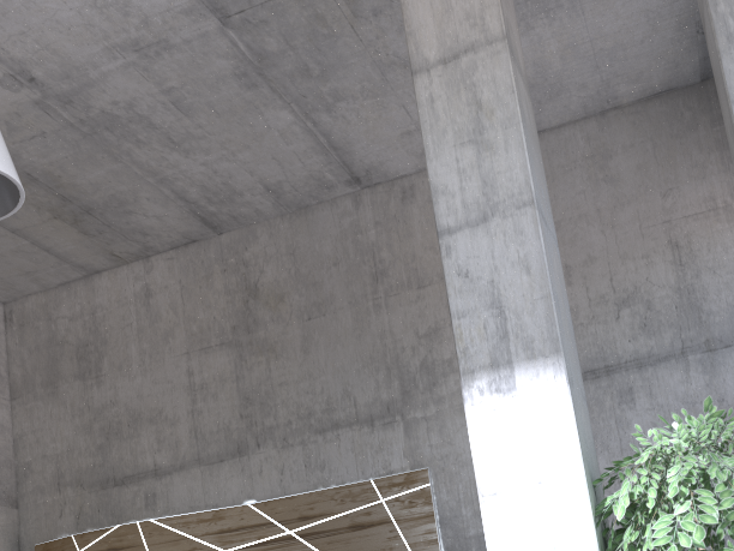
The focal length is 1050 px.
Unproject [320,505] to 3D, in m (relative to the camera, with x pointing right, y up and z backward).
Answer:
(-0.34, -1.71, -7.79)

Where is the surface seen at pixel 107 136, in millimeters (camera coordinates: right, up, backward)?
(-1743, 917, -7286)

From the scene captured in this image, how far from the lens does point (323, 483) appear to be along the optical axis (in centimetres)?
787

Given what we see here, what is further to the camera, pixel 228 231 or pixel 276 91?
pixel 228 231

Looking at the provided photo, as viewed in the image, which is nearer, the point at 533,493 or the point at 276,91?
the point at 533,493

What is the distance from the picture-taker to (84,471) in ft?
28.3

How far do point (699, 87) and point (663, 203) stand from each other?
845 mm

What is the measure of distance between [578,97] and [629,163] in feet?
1.91

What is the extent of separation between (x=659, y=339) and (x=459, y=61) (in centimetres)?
345

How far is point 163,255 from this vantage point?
902 centimetres

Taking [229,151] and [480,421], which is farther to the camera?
[229,151]

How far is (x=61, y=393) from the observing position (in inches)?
352

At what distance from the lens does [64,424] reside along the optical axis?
8.85m

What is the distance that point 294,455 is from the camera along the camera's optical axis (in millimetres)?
8029

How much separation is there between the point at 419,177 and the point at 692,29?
84.4 inches

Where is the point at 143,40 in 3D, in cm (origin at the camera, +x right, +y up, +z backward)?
(-130, 134, -644)

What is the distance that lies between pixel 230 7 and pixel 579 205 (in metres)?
2.96

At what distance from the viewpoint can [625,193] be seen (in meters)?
7.82

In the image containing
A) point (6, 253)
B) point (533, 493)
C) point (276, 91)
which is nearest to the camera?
point (533, 493)

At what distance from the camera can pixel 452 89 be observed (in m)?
4.60

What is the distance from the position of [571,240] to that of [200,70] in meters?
2.87

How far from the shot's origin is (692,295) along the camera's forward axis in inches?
292

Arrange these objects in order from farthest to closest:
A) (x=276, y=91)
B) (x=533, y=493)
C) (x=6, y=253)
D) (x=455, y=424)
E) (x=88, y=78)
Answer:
(x=6, y=253)
(x=455, y=424)
(x=276, y=91)
(x=88, y=78)
(x=533, y=493)
